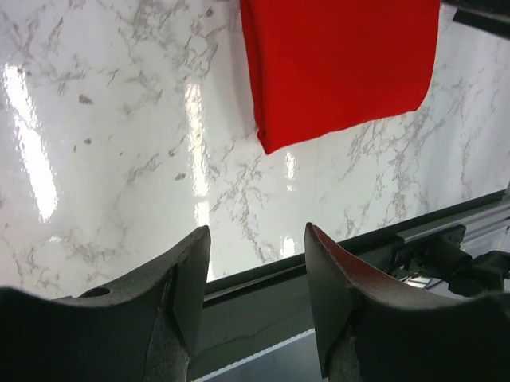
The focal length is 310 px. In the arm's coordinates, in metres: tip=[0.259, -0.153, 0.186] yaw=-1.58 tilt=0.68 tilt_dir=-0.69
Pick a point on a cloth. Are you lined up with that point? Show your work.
Cloth: pixel (335, 64)
Spot straight below the gripper: (172, 152)
Offset right in the image ≈ 0.164 m
Offset up in the image ≈ 0.080 m
Image right, in the arm's axes = (cos(yaw), sin(yaw)) = (cos(-1.58), sin(-1.58)) = (-0.009, -1.000)
Image up, in the arm's axes = (-sin(yaw), cos(yaw)) = (1.000, -0.009)
Move = offset right × image right + offset up × image up = 0.164 × (-0.009, -1.000) + 0.080 × (1.000, -0.009) = (0.079, -0.165) m
New position = tip + move = (0.259, -0.153) + (0.079, -0.165) = (0.338, -0.318) m
Length of the move = √(0.079² + (-0.165)²) = 0.183 m
Lined up (within 0.02 m)? 0.183 ≥ 0.02, so no
